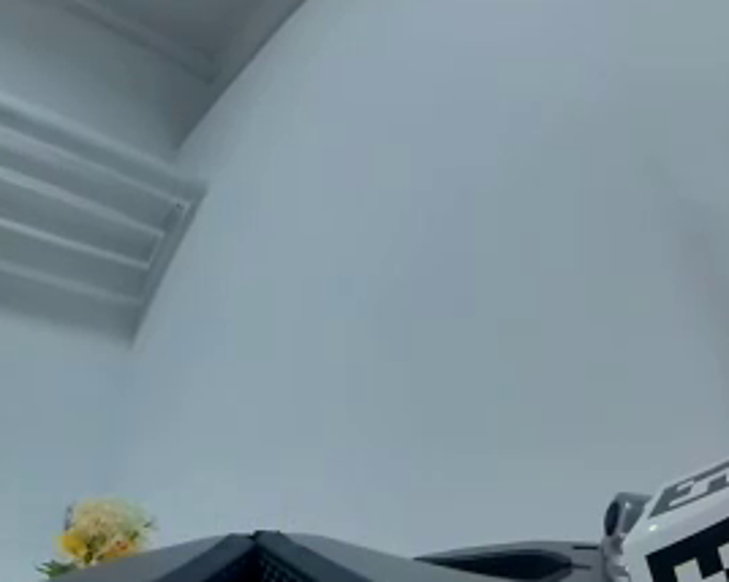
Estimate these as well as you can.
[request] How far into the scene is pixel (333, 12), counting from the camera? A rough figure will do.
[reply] 1029 mm
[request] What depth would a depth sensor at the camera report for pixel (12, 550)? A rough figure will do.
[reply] 773 mm
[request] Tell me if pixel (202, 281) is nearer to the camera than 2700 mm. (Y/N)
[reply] Y
